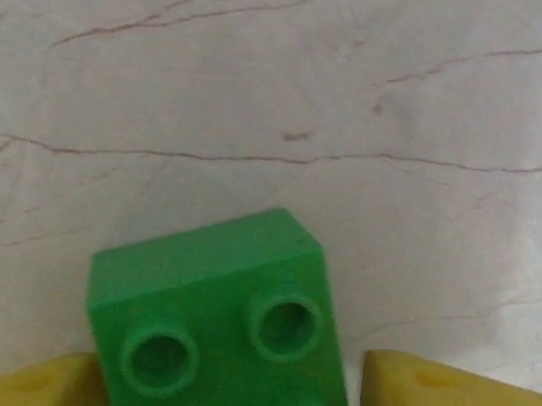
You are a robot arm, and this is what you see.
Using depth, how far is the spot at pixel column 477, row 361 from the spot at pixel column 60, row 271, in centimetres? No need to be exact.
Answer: ~8 cm
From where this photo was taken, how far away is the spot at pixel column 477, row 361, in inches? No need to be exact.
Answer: ~4 in
